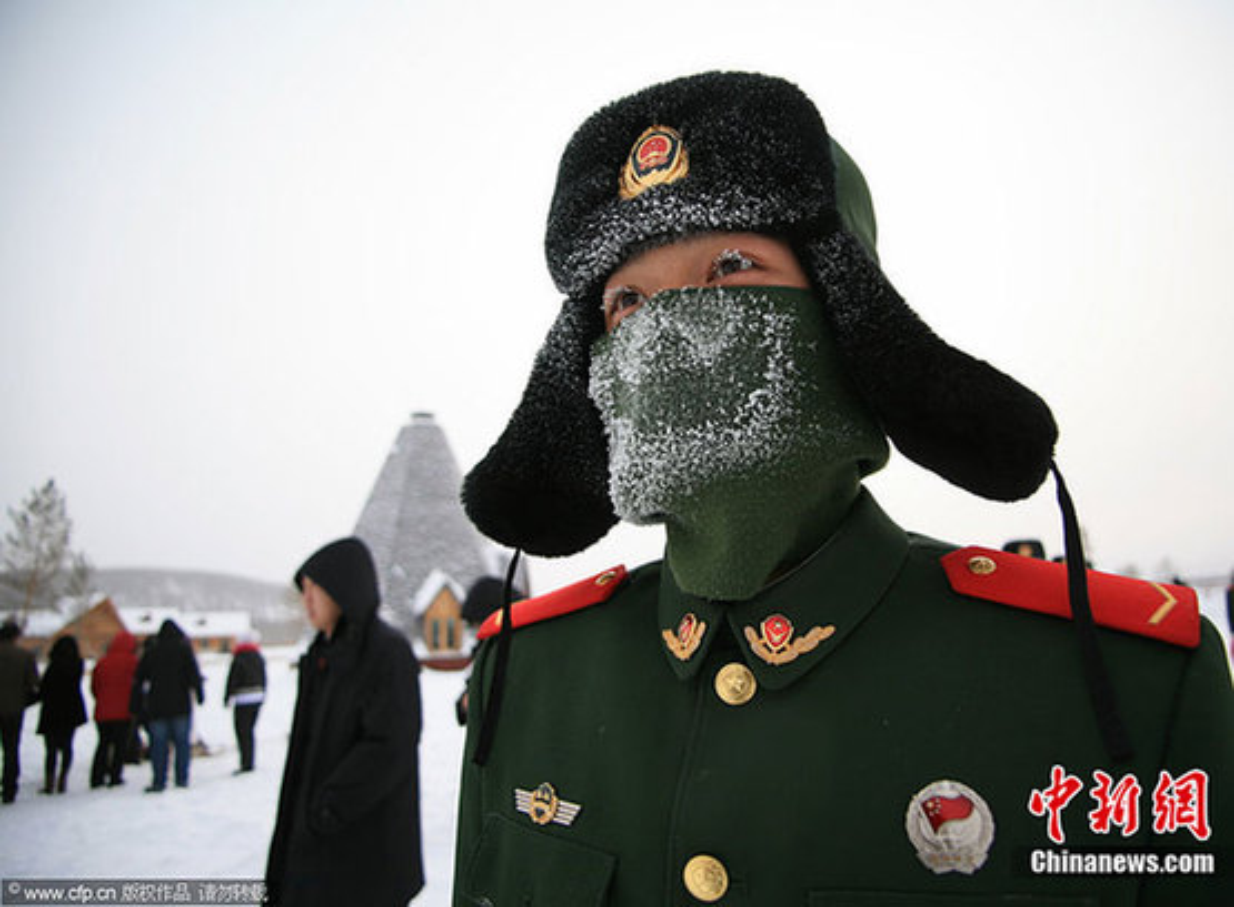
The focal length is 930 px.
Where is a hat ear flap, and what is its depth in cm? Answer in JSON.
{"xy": [930, 383], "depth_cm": 53.1}
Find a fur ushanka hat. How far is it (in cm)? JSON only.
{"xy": [734, 190], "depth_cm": 58.3}
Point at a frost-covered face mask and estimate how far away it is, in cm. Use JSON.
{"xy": [732, 430], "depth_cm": 54.2}
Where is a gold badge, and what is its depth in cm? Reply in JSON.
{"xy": [783, 639], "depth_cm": 54.4}
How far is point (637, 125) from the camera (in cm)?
64.3
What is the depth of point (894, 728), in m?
0.496
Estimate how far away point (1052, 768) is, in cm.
46.7
